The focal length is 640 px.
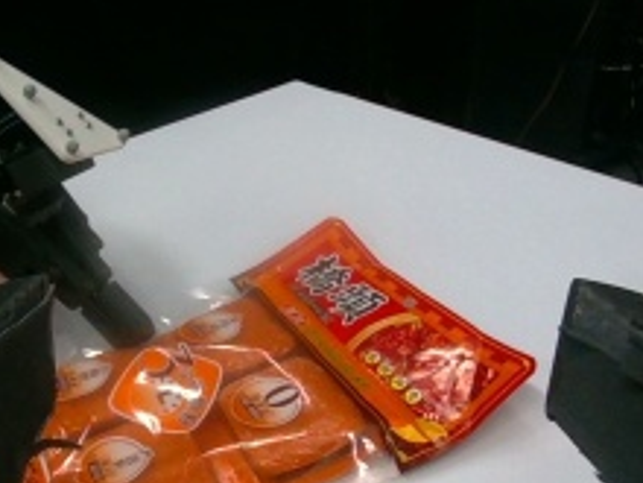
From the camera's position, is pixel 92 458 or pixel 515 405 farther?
pixel 515 405

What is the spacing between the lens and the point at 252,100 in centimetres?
74.6

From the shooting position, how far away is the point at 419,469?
303mm

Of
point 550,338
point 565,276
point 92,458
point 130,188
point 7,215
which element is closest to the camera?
point 92,458

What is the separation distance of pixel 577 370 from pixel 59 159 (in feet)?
0.961

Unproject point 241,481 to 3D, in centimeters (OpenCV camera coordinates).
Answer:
(-3.7, 11.0, 28.3)

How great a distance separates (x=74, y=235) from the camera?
350mm

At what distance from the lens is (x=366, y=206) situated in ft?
1.720

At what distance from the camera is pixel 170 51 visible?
136.3 cm

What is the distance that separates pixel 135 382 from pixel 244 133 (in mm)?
395

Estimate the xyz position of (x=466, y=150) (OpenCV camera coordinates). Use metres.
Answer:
(0.128, -0.081, 0.605)

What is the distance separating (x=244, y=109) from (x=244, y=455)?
49.9 centimetres

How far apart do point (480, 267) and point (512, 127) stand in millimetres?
1337

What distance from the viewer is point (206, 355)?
0.340 m

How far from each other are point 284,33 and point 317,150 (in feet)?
3.478

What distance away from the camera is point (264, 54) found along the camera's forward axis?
1566 millimetres

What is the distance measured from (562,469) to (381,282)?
0.454 ft

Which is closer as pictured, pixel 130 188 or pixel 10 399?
pixel 10 399

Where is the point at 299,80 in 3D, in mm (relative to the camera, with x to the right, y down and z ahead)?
(-62, -416, 1686)

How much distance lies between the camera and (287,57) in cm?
162.7

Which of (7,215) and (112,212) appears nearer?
(7,215)

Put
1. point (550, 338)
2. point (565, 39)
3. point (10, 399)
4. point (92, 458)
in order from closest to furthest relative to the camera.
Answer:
point (10, 399) → point (92, 458) → point (550, 338) → point (565, 39)

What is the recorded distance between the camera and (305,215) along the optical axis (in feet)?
1.689
